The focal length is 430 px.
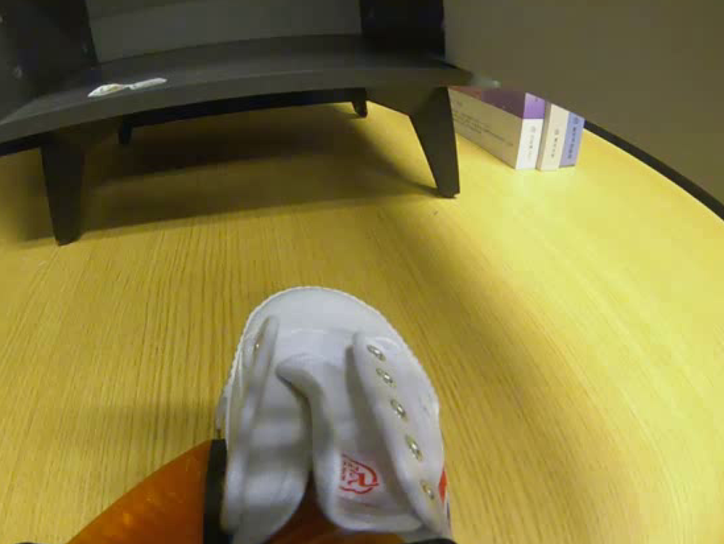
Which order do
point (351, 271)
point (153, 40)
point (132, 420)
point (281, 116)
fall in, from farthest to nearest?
point (281, 116)
point (153, 40)
point (351, 271)
point (132, 420)

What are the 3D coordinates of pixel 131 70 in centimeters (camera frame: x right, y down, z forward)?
(-19.8, -21.7, 31.5)

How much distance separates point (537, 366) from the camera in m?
0.222

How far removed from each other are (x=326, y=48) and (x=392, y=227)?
202 millimetres

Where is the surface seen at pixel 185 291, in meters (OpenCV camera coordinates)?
(-0.118, 0.015, 0.274)

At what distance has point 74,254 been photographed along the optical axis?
0.311m

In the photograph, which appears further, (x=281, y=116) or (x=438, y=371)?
(x=281, y=116)

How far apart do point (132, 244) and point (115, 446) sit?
21.0cm

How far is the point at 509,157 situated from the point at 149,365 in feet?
1.341

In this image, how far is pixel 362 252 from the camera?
1.014 ft

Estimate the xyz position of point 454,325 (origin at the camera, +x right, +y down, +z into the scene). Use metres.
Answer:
(0.055, 0.035, 0.250)

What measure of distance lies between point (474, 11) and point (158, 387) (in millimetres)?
326

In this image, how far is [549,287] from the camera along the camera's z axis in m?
0.277

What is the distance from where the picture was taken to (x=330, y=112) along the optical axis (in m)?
0.611

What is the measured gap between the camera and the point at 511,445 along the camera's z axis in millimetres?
183

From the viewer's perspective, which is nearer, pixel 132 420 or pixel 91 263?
pixel 132 420

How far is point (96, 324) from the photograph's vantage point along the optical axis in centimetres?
24.3

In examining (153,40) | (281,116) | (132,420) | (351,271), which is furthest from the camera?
(281,116)

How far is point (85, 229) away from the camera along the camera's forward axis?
0.345 metres

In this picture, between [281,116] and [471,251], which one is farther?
[281,116]

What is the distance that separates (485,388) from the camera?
0.695 feet

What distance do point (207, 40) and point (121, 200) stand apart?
0.269 m

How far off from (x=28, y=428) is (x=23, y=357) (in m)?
0.068
